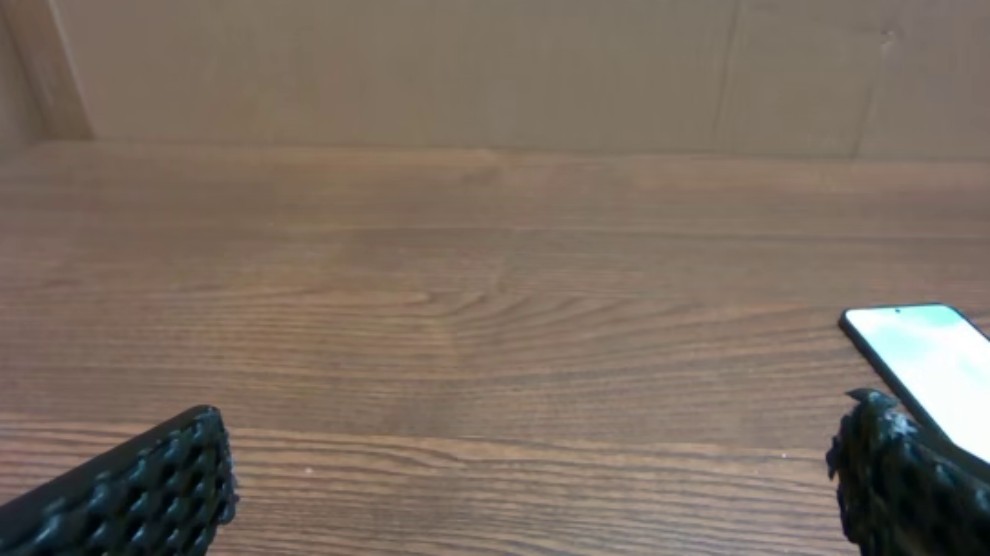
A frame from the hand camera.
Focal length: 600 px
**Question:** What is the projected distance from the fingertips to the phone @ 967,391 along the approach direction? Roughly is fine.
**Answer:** For the fingertips to be even with the phone @ 967,391, the arm must advance 7 inches.

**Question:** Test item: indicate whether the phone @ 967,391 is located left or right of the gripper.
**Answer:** With the gripper as reference, the phone @ 967,391 sits to the right.

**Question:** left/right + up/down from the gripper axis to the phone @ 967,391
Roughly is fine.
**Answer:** The in-plane displacement from the gripper axis to the phone @ 967,391 amounts to 10 inches to the right and 6 inches down.

